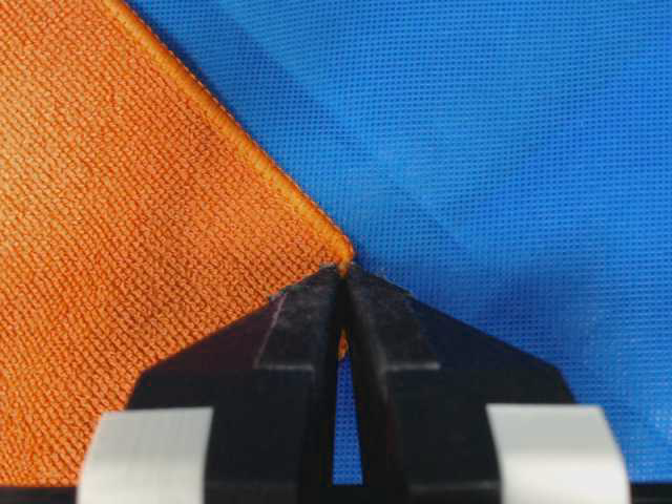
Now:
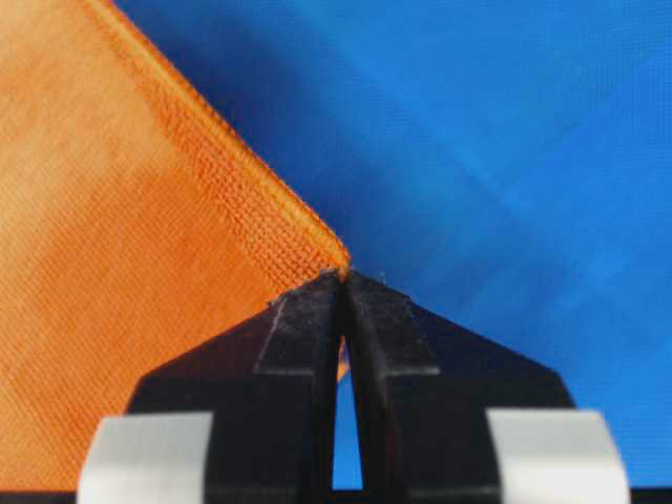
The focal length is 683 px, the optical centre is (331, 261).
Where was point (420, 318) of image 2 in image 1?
on the gripper
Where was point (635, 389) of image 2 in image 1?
hidden
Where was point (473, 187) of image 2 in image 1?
[427, 221]
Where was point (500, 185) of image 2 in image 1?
[460, 219]
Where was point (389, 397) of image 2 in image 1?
on the gripper
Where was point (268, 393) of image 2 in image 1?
on the gripper
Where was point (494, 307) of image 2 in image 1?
hidden
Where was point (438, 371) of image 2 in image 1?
on the gripper
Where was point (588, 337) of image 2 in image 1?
hidden
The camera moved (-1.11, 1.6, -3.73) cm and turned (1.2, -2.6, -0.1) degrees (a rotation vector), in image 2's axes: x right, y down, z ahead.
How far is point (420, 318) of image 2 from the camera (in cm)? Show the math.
Match in image 1: it moves with the camera, so can't triangulate
Estimated depth ≈ 12.2 cm
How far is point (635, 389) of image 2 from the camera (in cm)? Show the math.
Match in image 1: hidden, so can't triangulate
Estimated depth ≈ 19.0 cm
